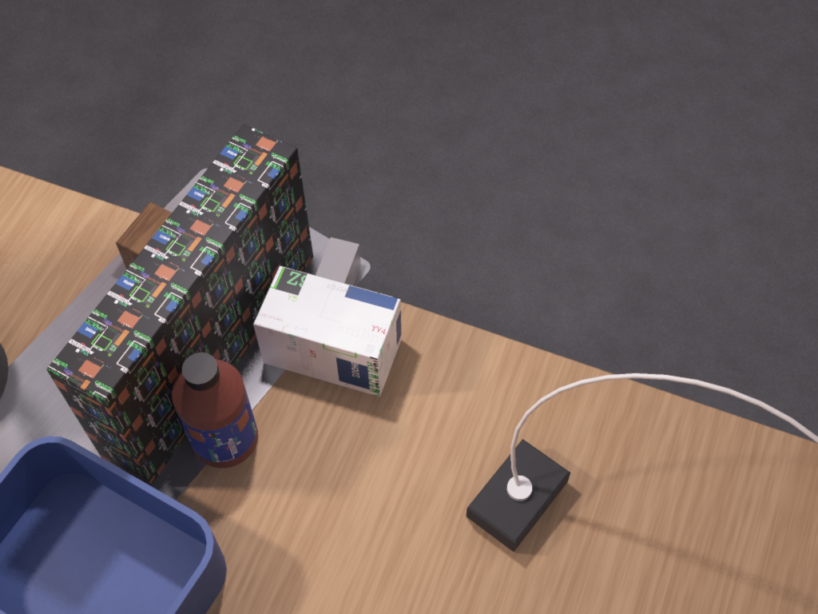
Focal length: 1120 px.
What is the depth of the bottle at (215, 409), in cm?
96.0
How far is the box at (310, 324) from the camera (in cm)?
108.9
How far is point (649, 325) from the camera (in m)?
2.092
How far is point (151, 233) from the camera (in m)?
1.124
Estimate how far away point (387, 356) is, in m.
1.072
